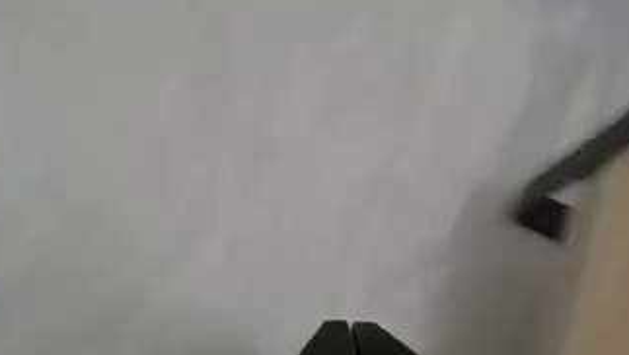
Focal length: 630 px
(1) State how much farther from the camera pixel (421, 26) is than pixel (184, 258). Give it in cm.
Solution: 3.8 centimetres
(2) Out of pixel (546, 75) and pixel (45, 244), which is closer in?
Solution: pixel (45, 244)
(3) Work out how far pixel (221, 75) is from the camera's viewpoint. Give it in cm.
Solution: 18.3 centimetres
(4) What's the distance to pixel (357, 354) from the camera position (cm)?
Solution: 8.9 centimetres
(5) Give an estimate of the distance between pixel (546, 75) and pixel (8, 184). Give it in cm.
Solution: 16.0 centimetres
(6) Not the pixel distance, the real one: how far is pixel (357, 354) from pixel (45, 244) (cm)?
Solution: 10.2 centimetres
